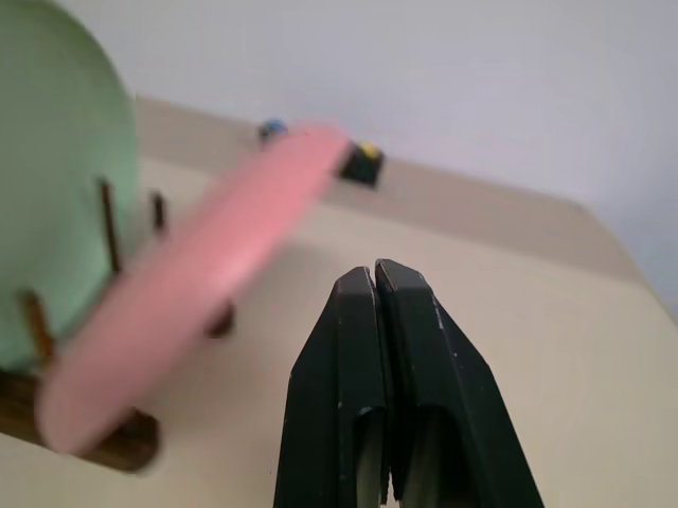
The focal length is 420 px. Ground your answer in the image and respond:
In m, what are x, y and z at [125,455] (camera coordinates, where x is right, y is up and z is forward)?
(-0.105, -0.102, 0.207)

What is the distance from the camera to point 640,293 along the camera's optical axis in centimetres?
43.4

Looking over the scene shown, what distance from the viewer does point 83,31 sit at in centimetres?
24.1

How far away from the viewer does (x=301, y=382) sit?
0.063 m

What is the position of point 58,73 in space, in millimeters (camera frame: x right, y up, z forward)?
(-162, 106, 243)

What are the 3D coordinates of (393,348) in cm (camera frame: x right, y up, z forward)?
(1.0, -1.6, 7.0)

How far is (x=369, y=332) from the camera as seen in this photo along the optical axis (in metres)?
0.068

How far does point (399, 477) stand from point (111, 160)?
307 mm

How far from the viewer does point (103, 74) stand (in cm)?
27.0

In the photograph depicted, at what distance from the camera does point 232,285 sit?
0.429ft

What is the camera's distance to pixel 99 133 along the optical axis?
0.936 ft

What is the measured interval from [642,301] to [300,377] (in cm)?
48.2

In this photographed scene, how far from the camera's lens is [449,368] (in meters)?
0.062

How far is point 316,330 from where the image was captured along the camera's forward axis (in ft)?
0.234
